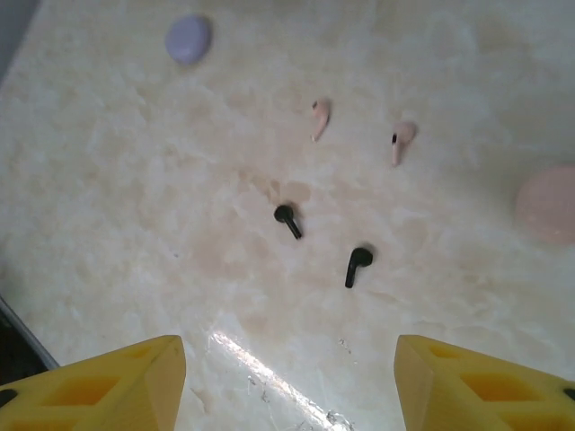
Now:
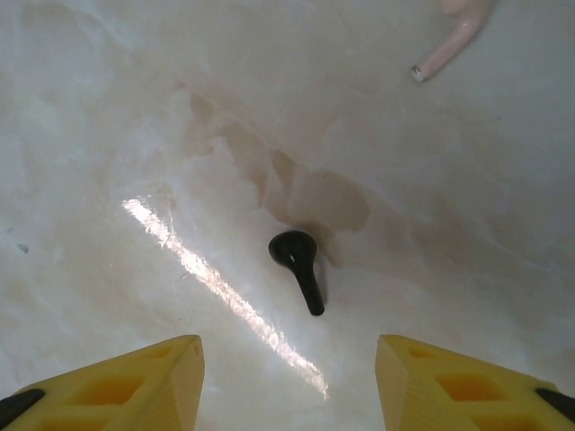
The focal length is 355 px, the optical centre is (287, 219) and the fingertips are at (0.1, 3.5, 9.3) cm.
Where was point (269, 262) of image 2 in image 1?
[276, 224]
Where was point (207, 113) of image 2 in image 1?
[245, 176]
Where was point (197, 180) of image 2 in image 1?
[244, 201]
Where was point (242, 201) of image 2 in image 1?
[262, 204]
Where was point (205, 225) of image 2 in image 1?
[249, 218]
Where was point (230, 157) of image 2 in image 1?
[255, 189]
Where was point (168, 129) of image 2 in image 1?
[231, 186]
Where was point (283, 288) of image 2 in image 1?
[284, 234]
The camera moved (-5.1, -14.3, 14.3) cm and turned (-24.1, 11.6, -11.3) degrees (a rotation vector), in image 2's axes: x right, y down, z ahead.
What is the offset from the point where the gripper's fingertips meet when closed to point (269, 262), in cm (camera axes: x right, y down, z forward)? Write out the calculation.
In image 1: (276, 224)
Lens distortion: small
With the camera's turn undone = (276, 224) rotated by (24.1, -11.6, 11.3) degrees = (213, 54)
Shift in y = 54 - 262 = -208 px
Pixels from centre = 54 - 219 = -165 px
Depth = (focal length * move down - pixels from centre * move ahead) / shift = (355 * (-14.3) - (-165) * 14.3) / (-208) = (-5076.5 - (-2359.5)) / (-208) = -2717 / (-208) = 13.1 cm
Right of the camera = (x - centre x) * depth / focal length = (269 - 287) * 13.1 / 355 = -0.7 cm
Down from the camera = (y - centre y) * depth / focal length = (262 - 219) * 13.1 / 355 = 1.6 cm
From the fingertips = (right, down, depth) - fingertips = (-0.7, 1.6, 13.1) - (0.1, 3.5, 9.3) = (-0.8, -1.9, 3.8) cm
Is that point where the fingertips would close? no
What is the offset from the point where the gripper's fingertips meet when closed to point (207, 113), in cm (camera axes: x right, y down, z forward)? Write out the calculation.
In image 1: (245, 176)
Lens distortion: small
With the camera's turn undone = (245, 176) rotated by (24.1, -11.6, 11.3) degrees = (183, -19)
Shift in y = -19 - 113 = -132 px
Pixels from centre = -19 - 219 = -238 px
Depth = (focal length * move down - pixels from centre * move ahead) / shift = (355 * (-14.3) - (-238) * 14.3) / (-132) = (-5076.5 - (-3403.4)) / (-132) = -1673.1 / (-132) = 12.7 cm
Right of the camera = (x - centre x) * depth / focal length = (207 - 287) * 12.7 / 355 = -2.9 cm
Down from the camera = (y - centre y) * depth / focal length = (113 - 219) * 12.7 / 355 = -3.8 cm
From the fingertips = (right, down, depth) - fingertips = (-2.9, -3.8, 12.7) - (0.1, 3.5, 9.3) = (-3.0, -7.3, 3.4) cm
Is that point where the fingertips would close? no
